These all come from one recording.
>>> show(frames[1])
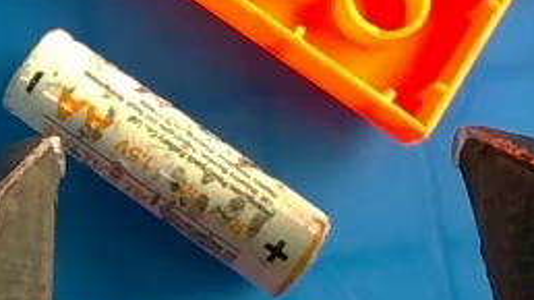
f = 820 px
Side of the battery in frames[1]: left.
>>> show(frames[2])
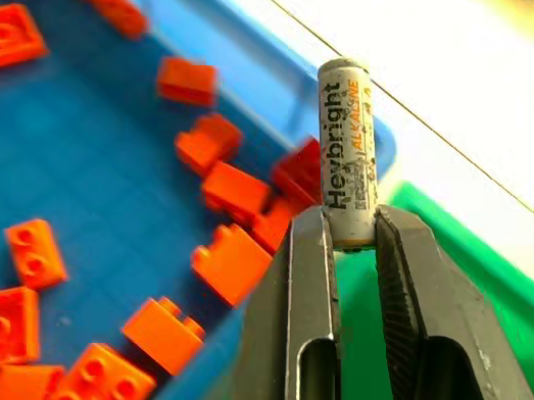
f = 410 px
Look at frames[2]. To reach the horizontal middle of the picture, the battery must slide left.
